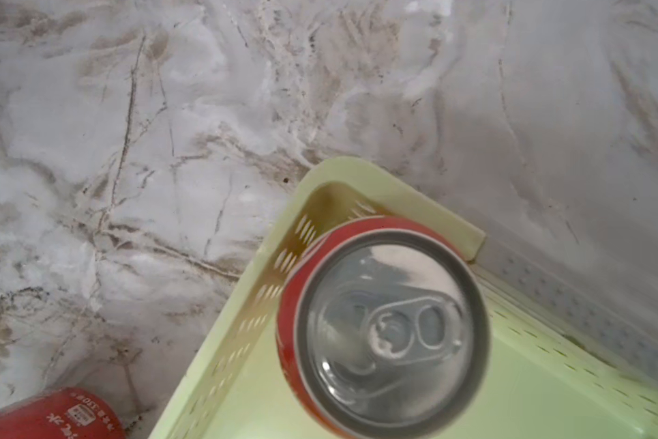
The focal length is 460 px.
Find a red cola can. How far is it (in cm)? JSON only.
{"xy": [385, 339], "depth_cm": 12.8}
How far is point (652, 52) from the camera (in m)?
0.250
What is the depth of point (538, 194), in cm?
24.5
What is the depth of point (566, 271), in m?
0.241
